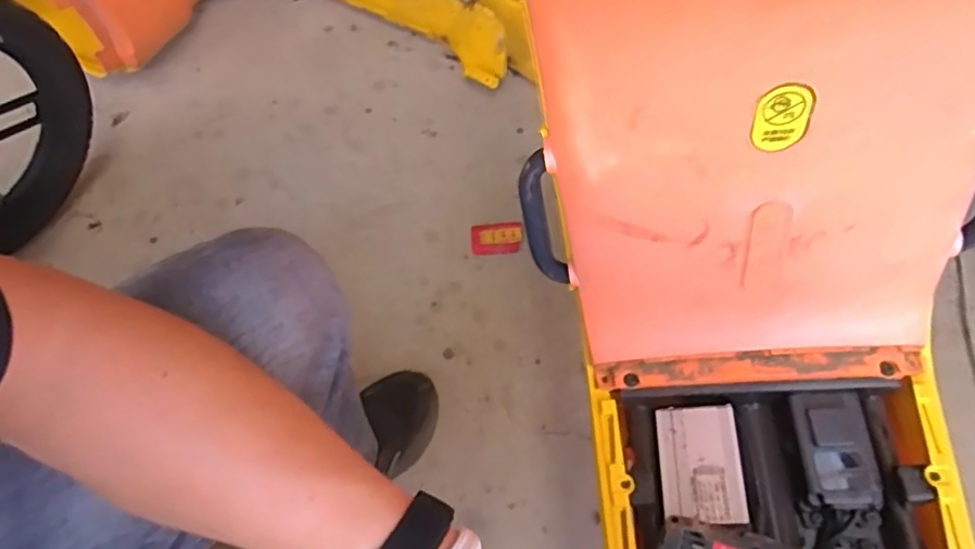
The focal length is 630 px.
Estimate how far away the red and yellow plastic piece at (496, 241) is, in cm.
89.5
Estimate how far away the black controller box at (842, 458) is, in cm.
53.5
